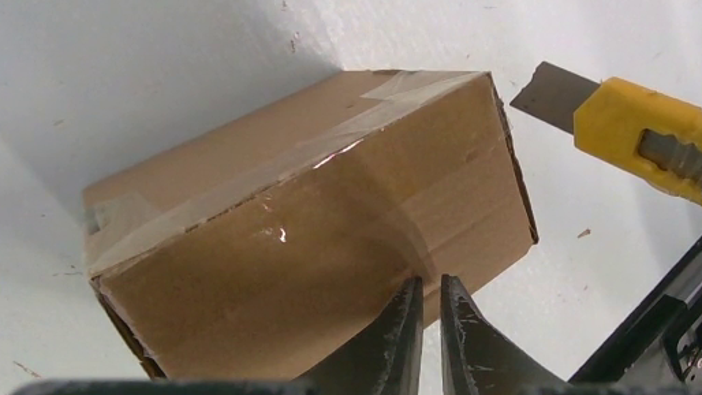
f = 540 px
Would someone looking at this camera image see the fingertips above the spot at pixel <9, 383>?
Yes.
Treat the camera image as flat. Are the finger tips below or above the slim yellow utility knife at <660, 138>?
In the camera image, the finger tips are below the slim yellow utility knife at <660, 138>.
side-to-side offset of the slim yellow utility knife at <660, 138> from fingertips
Approximately 6 cm right.
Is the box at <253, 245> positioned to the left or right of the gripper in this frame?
Easy: left.
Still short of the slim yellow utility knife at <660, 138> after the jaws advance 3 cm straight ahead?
No
